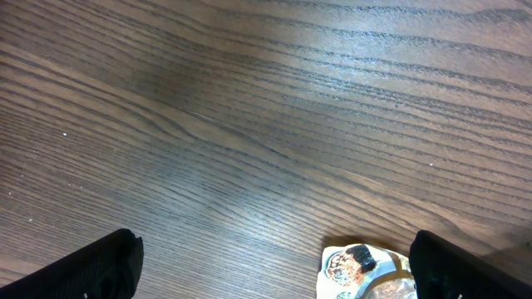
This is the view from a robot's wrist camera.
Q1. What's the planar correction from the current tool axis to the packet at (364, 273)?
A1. 7.3 centimetres to the right, 9.7 centimetres down

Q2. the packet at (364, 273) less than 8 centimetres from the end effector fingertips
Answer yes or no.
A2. No

